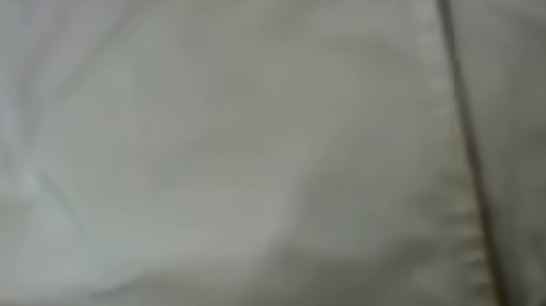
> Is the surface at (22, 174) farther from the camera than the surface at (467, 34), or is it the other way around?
the surface at (22, 174)
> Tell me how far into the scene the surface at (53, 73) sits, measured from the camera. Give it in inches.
8.7 inches
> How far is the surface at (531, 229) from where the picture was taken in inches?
6.7 inches
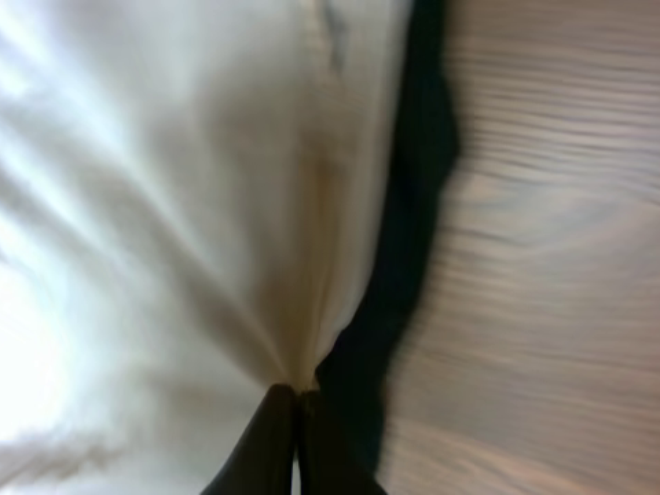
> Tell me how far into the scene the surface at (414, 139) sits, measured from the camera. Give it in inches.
7.9 inches
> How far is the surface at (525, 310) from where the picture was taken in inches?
8.0 inches
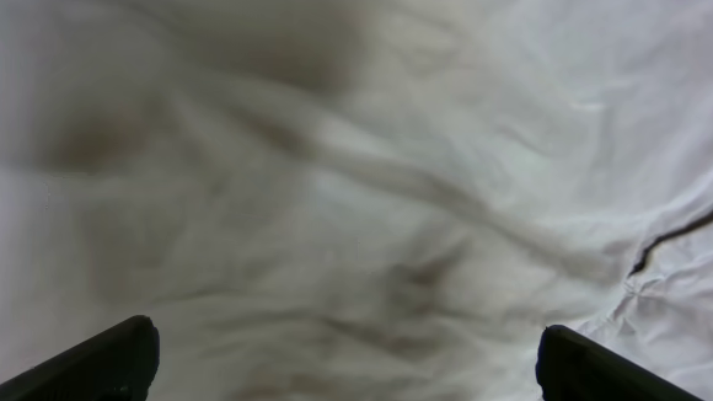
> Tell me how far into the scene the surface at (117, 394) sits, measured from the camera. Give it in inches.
3.2 inches
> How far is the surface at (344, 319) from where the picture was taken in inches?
7.1 inches
